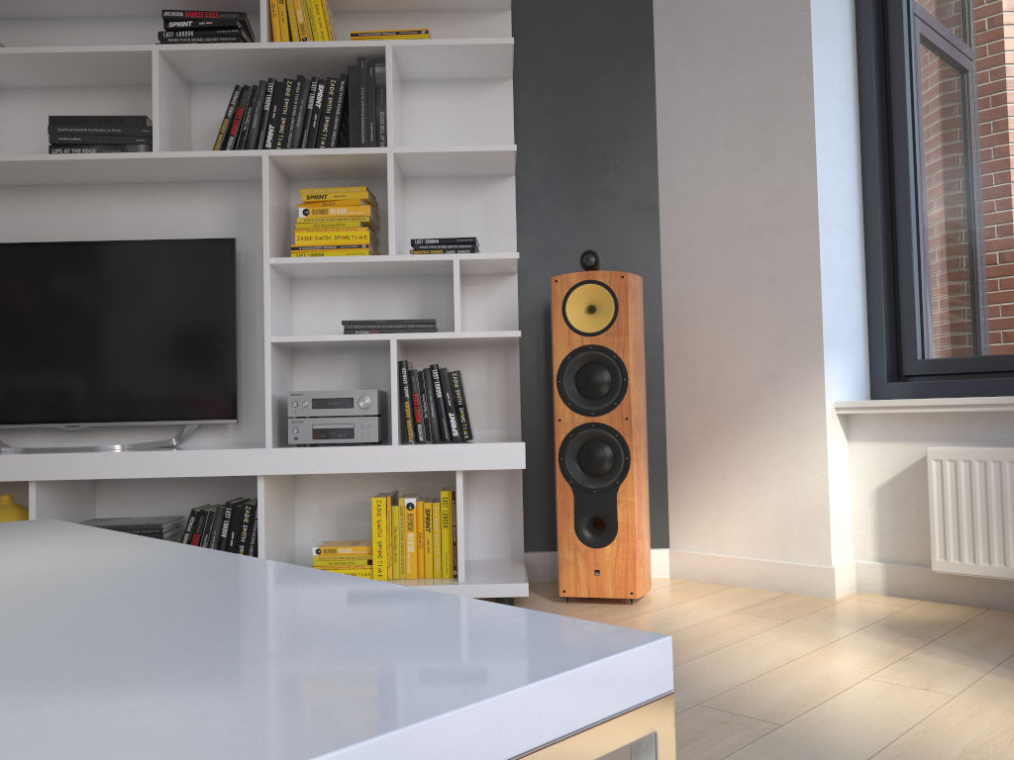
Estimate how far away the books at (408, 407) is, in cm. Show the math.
Opposite edges: (405, 360), (410, 443)
Physical size ≈ 27.9 cm
Size in pixels = sqrt((410 - 405)^2 + (443 - 360)^2) = 83 px
Focal length ≈ 880 px
Distance = focal length * physical size / size in pixels = 880 * 27.9 / 83 = 295.8 cm
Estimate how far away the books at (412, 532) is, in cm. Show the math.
Opposite edges: (413, 496), (414, 578)
Physical size ≈ 26.3 cm
Size in pixels = sqrt((414 - 413)^2 + (578 - 496)^2) = 82 px
Distance = focal length * physical size / size in pixels = 880 * 26.3 / 82 = 282.2 cm
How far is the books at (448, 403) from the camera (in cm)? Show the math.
Opposite edges: (441, 366), (457, 442)
Physical size ≈ 25.8 cm
Size in pixels = sqrt((457 - 441)^2 + (442 - 366)^2) = 78 px
Distance = focal length * physical size / size in pixels = 880 * 25.8 / 78 = 291.1 cm
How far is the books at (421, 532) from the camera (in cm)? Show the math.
Opposite edges: (420, 497), (421, 578)
Physical size ≈ 26.1 cm
Size in pixels = sqrt((421 - 420)^2 + (578 - 497)^2) = 81 px
Distance = focal length * physical size / size in pixels = 880 * 26.1 / 81 = 283.6 cm
